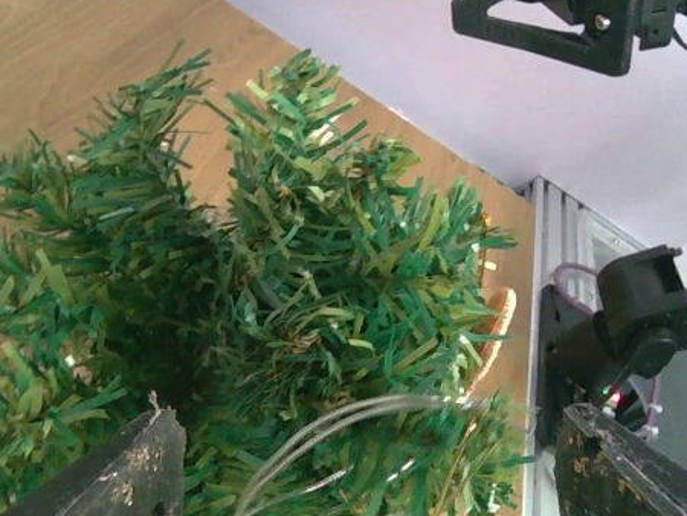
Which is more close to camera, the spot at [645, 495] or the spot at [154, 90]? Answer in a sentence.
That would be the spot at [645, 495].
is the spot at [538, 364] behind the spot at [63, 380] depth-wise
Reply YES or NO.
YES.
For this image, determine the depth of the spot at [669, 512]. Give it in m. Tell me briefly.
Around 0.061 meters.
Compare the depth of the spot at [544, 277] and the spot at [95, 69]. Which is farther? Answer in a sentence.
The spot at [544, 277] lies farther out.
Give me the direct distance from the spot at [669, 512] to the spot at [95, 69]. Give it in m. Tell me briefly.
Roughly 0.553 meters in a straight line.
